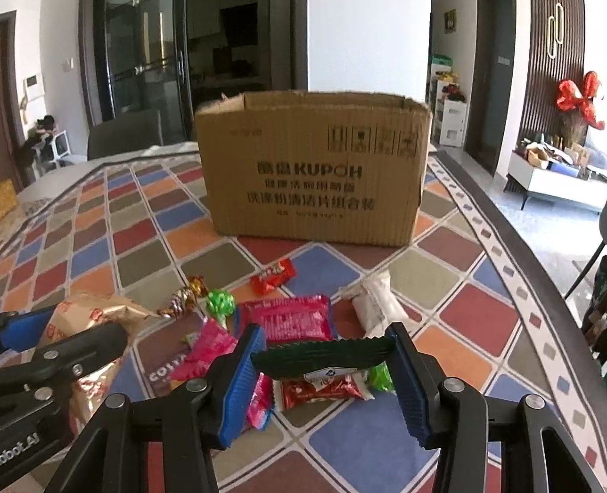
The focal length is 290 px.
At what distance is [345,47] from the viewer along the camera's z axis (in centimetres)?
114.9

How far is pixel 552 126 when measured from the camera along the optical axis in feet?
5.430

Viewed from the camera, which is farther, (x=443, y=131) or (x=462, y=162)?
(x=443, y=131)

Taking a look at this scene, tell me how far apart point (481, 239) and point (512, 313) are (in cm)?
12.5

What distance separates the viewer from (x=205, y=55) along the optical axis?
3.001 metres

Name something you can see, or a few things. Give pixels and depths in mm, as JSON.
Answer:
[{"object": "checkered tablecloth", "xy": [132, 256], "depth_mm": 321}, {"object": "cardboard box", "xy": [315, 171], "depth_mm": 271}, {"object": "dark green packet", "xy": [321, 352], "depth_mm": 101}]

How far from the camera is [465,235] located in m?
0.324

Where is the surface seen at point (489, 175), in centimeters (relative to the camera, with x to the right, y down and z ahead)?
(181.6, -71.5, 238.1)

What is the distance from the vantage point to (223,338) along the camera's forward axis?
18.6 centimetres

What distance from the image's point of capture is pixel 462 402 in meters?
0.061

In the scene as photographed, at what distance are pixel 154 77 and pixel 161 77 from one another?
0.061 m

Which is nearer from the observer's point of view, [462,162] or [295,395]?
[295,395]

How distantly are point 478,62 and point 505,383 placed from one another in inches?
142.96

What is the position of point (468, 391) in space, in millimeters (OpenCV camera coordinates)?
(45, 41, 64)

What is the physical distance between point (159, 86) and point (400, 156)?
1.810 metres

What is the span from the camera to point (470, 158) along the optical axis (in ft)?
9.192

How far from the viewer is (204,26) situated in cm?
272.1
